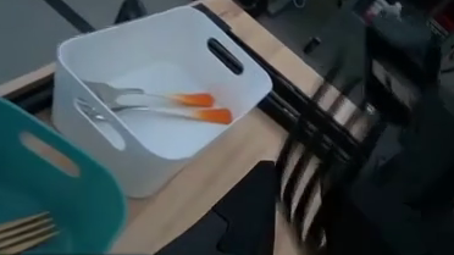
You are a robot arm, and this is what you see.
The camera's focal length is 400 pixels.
**which one closer to gripper, the tan-handled utensil located at x=189, y=99 or the gold fork located at x=9, y=238?
Options: the tan-handled utensil | the gold fork**
the gold fork

